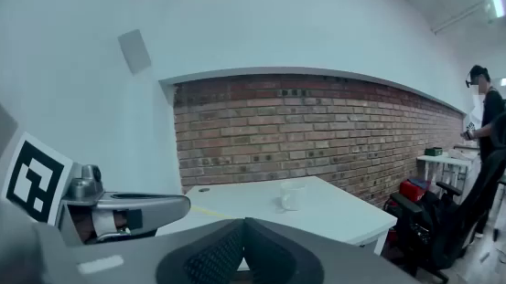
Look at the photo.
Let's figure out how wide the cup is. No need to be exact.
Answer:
0.08 m
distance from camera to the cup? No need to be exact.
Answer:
0.46 m
